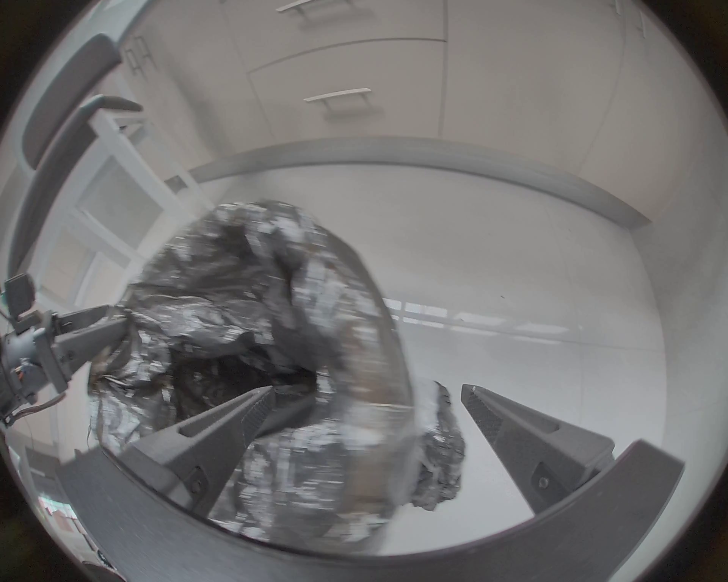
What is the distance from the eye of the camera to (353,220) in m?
0.438

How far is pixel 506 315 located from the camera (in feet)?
0.990

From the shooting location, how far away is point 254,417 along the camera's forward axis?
0.224 feet

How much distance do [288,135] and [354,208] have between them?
1.002 ft

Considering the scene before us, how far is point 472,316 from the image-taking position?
311mm

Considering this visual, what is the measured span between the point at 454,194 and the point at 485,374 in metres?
0.418

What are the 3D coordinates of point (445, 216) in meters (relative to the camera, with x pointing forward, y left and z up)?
(0.413, -0.186, 0.170)

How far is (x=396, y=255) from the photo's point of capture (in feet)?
1.254

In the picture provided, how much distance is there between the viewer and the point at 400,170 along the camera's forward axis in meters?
0.508

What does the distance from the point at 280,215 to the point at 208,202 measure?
0.715 metres

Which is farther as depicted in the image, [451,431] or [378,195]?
[378,195]

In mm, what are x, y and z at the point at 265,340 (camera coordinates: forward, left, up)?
(158, 86, -43)

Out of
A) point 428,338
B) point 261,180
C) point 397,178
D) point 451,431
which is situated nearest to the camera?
point 451,431

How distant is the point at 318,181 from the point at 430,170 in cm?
33.1

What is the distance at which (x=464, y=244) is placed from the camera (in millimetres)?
375

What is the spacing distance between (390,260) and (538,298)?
30.6 cm

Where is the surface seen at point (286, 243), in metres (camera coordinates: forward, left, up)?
(0.092, 0.038, 0.024)

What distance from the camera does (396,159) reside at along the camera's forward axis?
1.677 ft

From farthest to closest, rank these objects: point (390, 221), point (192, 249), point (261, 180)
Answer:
1. point (261, 180)
2. point (390, 221)
3. point (192, 249)

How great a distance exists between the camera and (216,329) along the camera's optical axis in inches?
5.41

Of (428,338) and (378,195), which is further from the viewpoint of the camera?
(378,195)

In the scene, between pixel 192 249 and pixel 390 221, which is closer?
pixel 192 249

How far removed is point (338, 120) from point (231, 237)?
471mm
